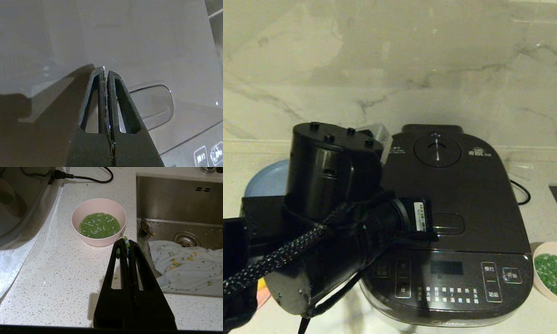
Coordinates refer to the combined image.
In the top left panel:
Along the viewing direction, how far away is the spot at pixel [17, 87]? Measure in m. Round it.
approx. 0.12 meters
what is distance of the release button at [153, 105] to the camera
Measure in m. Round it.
approx. 0.18 meters
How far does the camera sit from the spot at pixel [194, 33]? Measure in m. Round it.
approx. 0.22 meters
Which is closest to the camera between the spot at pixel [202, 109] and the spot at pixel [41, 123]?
the spot at pixel [41, 123]
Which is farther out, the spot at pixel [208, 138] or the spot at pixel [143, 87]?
the spot at pixel [208, 138]
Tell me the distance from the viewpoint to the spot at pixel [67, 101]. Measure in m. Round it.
approx. 0.14 meters
